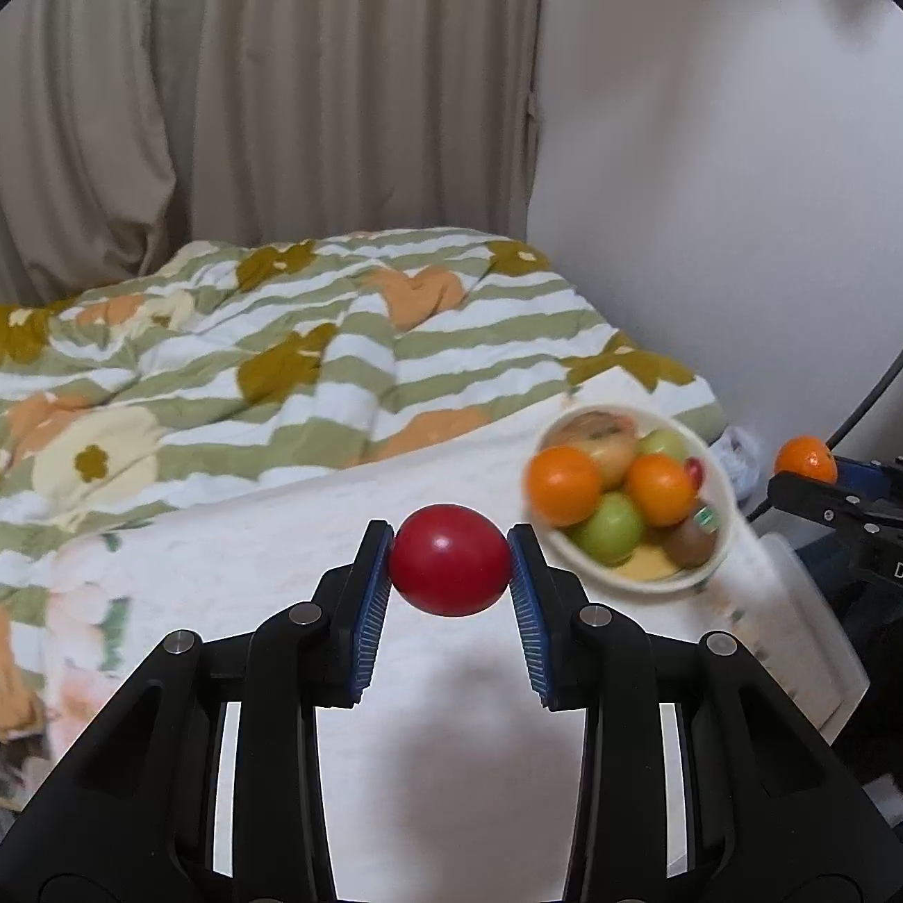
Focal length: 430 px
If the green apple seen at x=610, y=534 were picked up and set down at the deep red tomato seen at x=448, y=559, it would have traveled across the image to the left.
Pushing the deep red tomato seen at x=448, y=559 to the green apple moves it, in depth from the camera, farther
